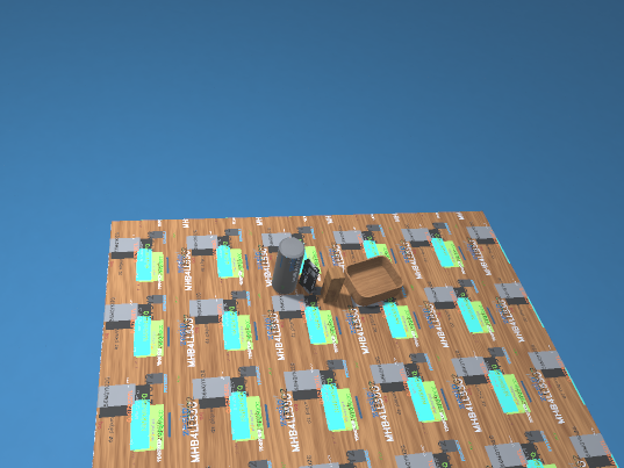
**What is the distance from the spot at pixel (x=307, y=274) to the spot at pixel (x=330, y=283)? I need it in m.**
0.059 m.

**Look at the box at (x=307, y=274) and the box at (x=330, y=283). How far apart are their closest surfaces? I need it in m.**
0.016 m.

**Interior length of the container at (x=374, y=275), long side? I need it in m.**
0.106 m.

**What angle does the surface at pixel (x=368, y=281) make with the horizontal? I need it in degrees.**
0 degrees.

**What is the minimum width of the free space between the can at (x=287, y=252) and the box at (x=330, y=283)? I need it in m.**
0.054 m.

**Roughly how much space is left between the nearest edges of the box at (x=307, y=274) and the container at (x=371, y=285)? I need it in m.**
0.075 m.

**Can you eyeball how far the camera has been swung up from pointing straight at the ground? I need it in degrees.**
42 degrees.

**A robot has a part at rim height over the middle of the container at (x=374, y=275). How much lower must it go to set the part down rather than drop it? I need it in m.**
0.031 m.

